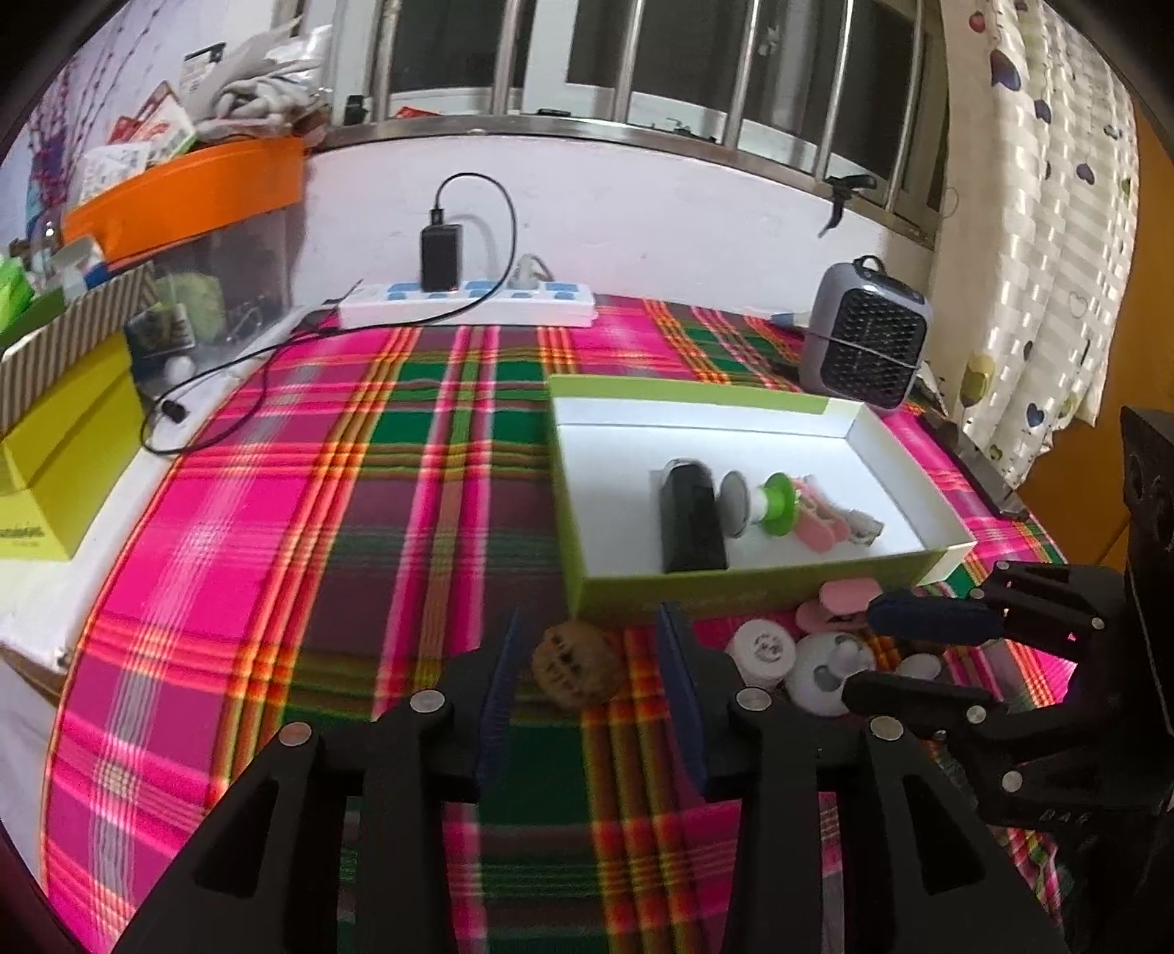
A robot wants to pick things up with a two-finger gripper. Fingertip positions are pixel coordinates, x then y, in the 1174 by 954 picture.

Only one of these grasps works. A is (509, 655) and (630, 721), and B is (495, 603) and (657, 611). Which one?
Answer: A

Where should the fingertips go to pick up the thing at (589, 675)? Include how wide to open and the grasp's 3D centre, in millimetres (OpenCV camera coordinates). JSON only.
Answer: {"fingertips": [[503, 661], [646, 693]], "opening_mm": 53, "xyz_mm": [-4, 65, 153]}

